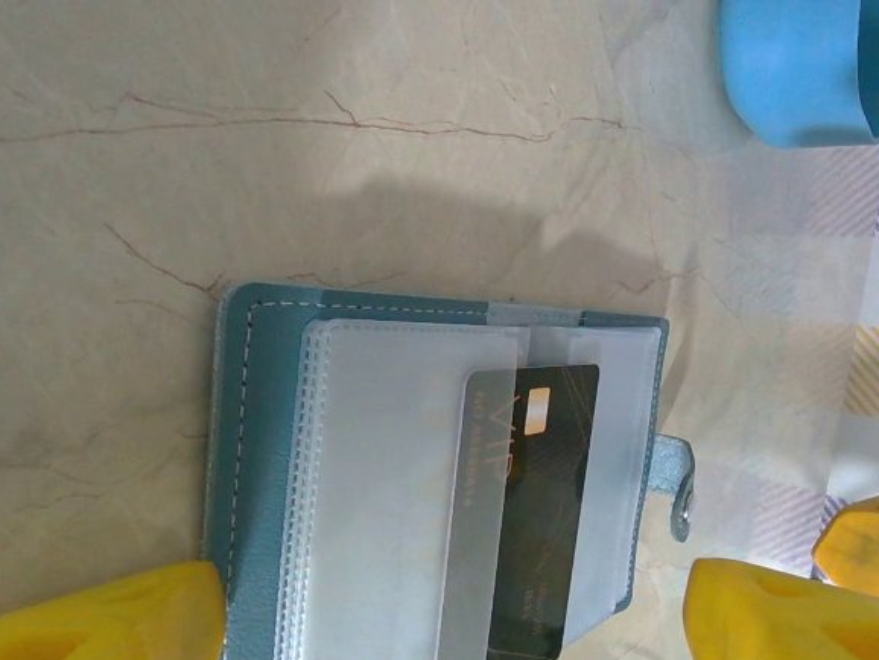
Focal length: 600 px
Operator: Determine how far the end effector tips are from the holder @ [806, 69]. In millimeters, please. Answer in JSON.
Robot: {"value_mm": 199}
